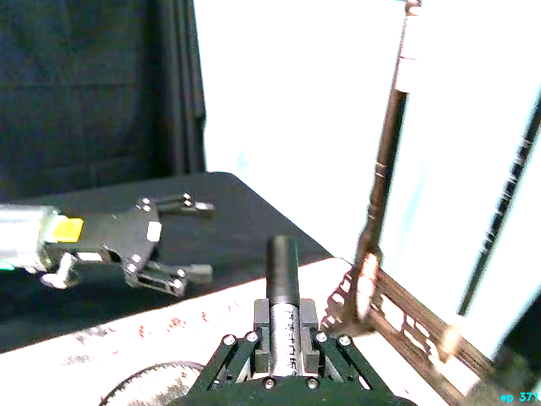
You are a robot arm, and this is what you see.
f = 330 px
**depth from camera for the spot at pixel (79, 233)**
31 cm

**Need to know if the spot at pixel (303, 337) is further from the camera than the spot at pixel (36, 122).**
Nope

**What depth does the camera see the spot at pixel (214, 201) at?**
70 cm

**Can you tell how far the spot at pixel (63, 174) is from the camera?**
82 cm

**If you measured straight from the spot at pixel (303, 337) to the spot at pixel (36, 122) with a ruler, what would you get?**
85 cm

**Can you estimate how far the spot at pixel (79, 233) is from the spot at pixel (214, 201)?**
40 cm

